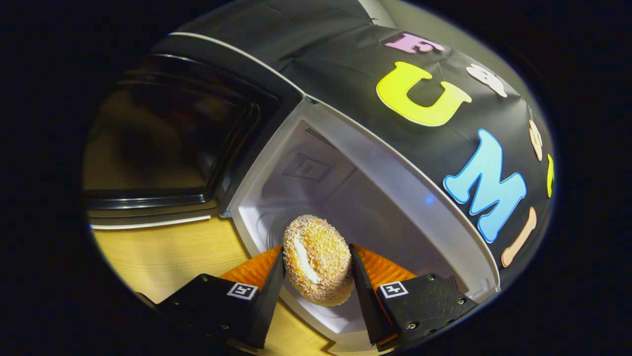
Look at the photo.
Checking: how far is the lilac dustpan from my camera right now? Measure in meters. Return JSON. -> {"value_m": null}
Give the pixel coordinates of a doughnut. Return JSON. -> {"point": [317, 259]}
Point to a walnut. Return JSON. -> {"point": null}
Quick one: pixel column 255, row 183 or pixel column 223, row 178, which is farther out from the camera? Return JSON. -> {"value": "pixel column 255, row 183"}
